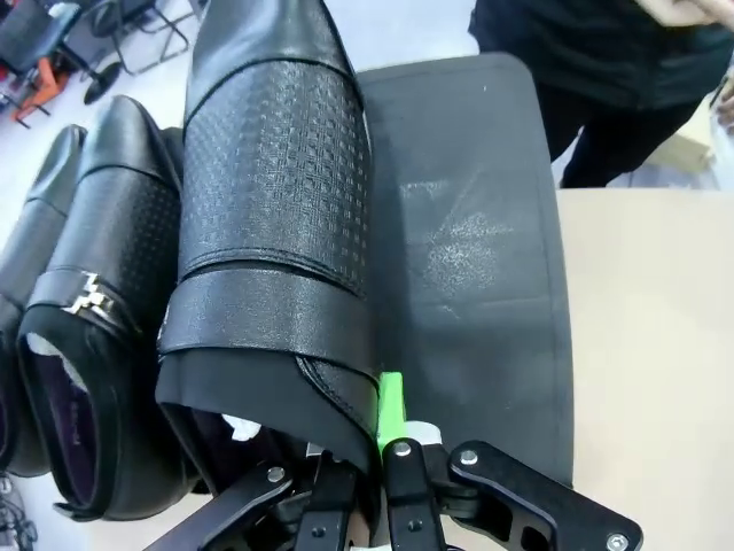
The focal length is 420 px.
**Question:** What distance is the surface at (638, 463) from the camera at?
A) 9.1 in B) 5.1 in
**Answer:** A

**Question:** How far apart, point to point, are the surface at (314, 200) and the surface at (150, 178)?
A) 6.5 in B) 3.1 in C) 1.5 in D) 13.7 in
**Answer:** A

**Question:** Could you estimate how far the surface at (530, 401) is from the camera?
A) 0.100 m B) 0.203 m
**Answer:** B

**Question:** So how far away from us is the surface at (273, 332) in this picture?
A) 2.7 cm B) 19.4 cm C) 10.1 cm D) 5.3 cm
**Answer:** C

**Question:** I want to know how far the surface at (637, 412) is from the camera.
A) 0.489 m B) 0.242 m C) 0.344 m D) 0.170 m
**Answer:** B

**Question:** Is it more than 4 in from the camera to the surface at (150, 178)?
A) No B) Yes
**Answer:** B

